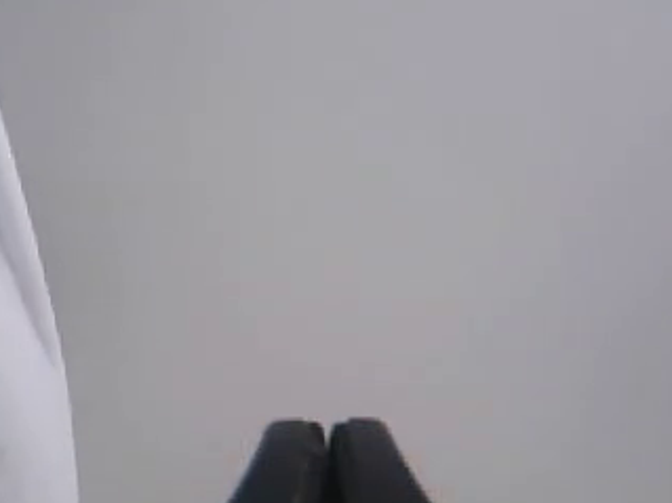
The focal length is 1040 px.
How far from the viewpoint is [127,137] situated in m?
0.653

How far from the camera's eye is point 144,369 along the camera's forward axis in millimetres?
687

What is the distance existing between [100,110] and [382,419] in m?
0.277

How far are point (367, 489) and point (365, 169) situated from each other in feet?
1.885

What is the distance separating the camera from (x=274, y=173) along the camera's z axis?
0.664 meters

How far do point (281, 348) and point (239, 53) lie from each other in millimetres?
196

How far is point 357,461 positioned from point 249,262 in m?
0.575

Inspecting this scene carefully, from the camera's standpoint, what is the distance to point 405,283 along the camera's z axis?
2.255ft

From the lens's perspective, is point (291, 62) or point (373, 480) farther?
point (291, 62)

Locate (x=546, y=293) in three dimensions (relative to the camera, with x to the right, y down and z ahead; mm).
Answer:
(140, 28, 695)

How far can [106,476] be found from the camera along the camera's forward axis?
0.702 meters

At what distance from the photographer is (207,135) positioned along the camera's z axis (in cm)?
65.6

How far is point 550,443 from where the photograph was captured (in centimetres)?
72.1

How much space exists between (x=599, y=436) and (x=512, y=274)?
0.132 metres

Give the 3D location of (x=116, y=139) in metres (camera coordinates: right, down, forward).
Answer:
(-0.139, -0.071, 0.652)

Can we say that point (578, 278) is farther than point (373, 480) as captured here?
Yes

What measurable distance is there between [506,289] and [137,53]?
28.4 centimetres

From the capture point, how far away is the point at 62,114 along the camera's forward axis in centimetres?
64.6

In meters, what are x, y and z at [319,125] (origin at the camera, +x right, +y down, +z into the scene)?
(-0.011, -0.081, 0.659)

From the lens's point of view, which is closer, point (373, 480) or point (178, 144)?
point (373, 480)

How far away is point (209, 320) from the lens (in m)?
0.683
